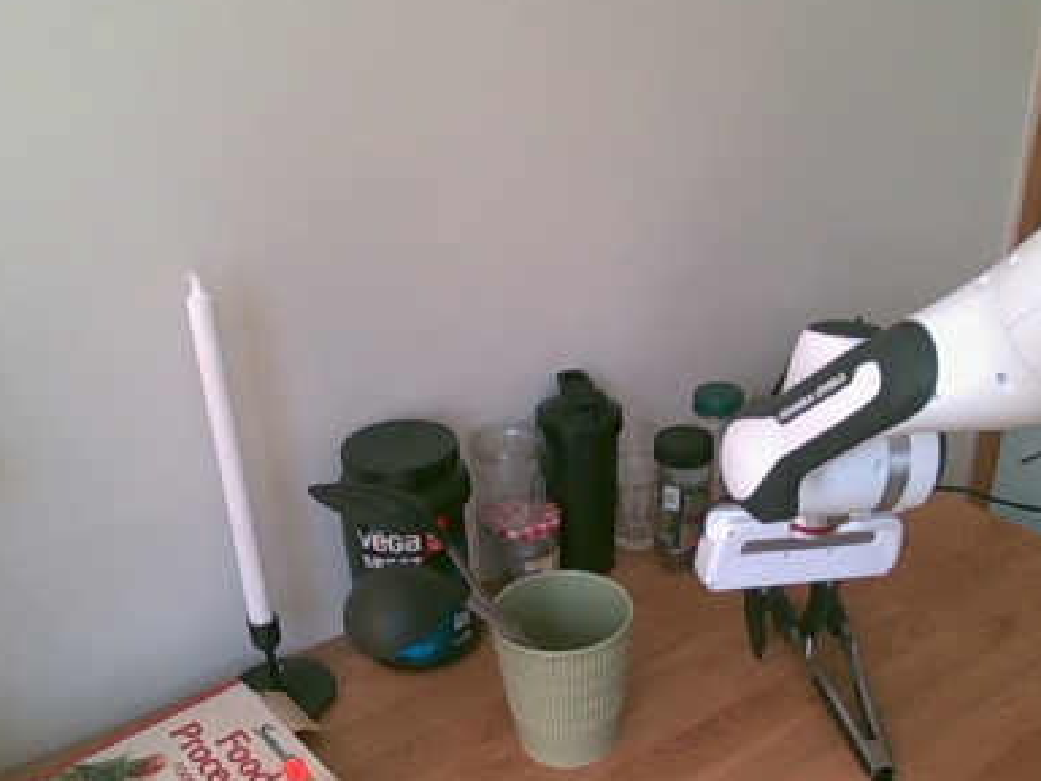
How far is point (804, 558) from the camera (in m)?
1.000
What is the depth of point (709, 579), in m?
0.986
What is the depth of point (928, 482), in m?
0.835
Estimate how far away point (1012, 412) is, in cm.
64.2
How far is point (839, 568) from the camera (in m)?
1.017
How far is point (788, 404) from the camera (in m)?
0.769
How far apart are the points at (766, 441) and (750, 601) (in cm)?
26.5
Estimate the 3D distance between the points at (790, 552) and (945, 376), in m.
0.363
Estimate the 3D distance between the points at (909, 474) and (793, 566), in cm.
19.9
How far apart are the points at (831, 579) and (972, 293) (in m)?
0.433
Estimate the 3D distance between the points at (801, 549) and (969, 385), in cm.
36.9
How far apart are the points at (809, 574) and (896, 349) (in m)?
0.380
